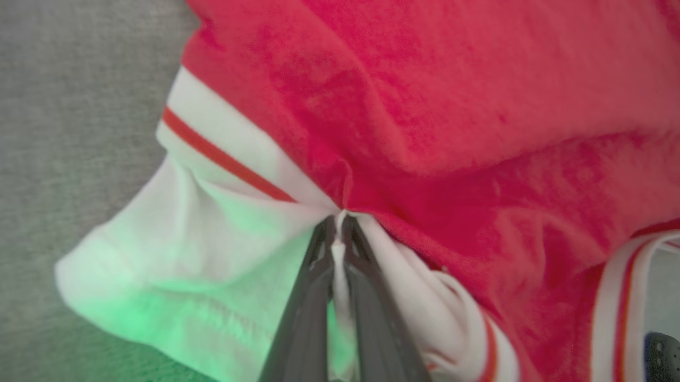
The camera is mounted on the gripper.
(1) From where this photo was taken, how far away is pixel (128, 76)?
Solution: Depth: 2.9 in.
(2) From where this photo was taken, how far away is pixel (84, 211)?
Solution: Depth: 2.7 in.
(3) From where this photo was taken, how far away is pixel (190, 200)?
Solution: Depth: 3.2 in.
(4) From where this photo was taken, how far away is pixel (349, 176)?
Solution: Depth: 3.8 in.
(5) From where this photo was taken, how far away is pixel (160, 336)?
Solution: Depth: 3.0 in.
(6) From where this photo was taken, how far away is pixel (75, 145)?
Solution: Depth: 2.7 in.
